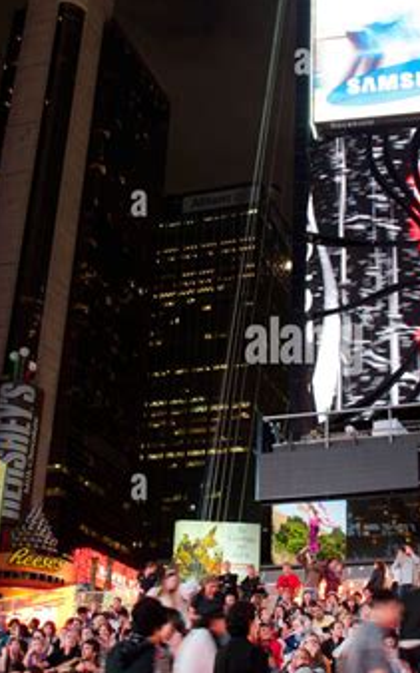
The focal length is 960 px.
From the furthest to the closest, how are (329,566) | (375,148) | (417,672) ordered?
(375,148)
(329,566)
(417,672)

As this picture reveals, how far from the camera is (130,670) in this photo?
638 cm

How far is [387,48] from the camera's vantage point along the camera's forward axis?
3564cm

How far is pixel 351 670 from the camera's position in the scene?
7.17m

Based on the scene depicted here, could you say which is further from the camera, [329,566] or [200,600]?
[329,566]

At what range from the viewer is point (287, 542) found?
33343mm

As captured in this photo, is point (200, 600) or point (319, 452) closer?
point (200, 600)

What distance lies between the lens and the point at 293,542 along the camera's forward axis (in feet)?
109

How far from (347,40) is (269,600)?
24849mm

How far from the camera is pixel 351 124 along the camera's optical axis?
117 feet

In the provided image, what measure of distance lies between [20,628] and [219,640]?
9.27 metres

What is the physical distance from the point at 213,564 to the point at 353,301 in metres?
11.8

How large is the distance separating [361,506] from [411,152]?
23514 mm

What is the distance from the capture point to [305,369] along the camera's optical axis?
3389cm

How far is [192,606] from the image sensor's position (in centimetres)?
1225

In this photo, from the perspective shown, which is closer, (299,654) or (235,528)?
(299,654)

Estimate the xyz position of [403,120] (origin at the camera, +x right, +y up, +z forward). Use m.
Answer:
(7.17, 7.97, 35.54)

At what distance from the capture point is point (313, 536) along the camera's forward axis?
32774 mm

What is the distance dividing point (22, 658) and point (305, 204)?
26391mm

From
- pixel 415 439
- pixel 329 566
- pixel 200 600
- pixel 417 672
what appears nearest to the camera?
pixel 417 672

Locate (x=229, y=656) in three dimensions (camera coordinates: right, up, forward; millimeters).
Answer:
(140, -2254, 6663)

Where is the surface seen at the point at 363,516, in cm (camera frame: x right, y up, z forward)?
(871, -1024, 5348)

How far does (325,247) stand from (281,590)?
17069 mm
